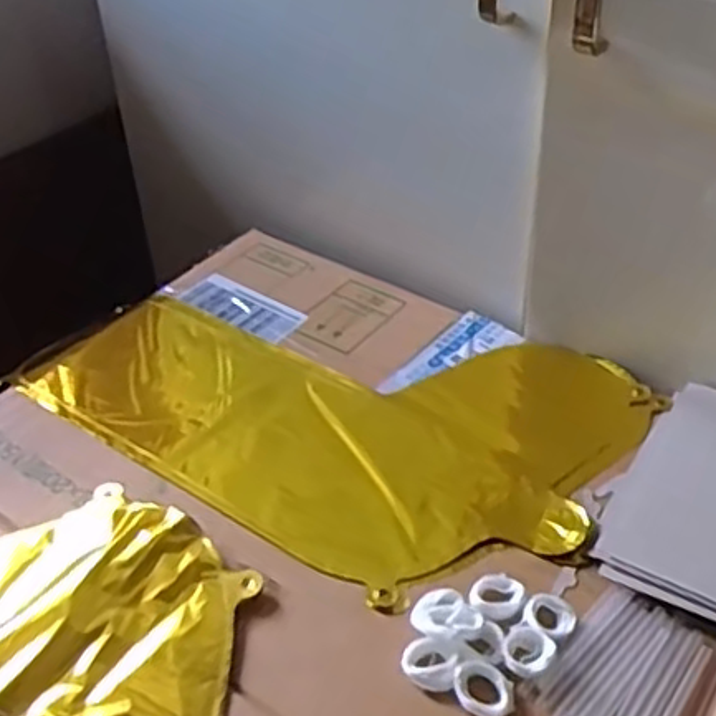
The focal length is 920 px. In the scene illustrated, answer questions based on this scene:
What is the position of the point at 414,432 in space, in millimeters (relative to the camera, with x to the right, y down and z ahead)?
(37, 47, 596)

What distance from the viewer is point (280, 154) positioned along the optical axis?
1.36 metres

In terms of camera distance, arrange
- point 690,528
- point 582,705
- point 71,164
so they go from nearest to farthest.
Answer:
point 582,705 → point 690,528 → point 71,164

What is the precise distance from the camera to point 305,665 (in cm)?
47.4

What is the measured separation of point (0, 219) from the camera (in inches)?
38.96

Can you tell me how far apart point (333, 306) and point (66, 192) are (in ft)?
1.58

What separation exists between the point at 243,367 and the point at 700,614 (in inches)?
13.02

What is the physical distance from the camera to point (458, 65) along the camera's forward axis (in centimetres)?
147.4

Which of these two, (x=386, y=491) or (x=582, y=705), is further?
(x=386, y=491)

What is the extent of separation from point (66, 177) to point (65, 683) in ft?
2.31

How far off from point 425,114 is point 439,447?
3.330 feet

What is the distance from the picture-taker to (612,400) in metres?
0.62

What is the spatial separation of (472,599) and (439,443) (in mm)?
120

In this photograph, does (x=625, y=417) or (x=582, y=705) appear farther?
(x=625, y=417)

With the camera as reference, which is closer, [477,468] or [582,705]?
[582,705]

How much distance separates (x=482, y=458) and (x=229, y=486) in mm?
154

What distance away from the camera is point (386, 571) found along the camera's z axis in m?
0.51

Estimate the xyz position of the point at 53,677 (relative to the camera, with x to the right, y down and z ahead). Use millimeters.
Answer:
(-146, 153, 467)

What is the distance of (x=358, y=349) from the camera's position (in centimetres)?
66.8

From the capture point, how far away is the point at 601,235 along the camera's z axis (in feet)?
2.08

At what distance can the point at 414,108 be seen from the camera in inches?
58.18

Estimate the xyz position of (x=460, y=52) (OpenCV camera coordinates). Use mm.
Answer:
(168, -502, 1472)

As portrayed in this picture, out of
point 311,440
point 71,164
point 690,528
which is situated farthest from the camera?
point 71,164
